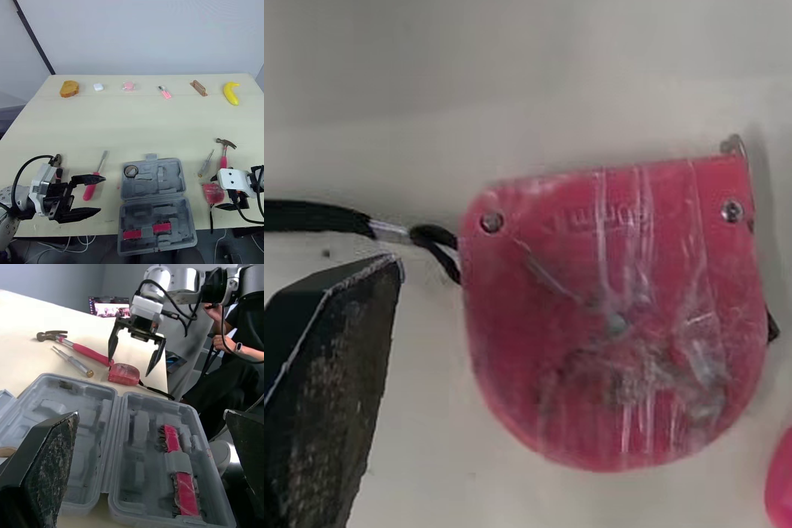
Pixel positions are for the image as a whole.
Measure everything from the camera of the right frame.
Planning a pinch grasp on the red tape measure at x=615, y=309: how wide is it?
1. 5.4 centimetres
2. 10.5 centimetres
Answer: 1. 5.4 centimetres
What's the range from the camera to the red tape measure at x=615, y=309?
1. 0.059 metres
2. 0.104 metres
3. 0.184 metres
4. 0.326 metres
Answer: 2. 0.104 metres
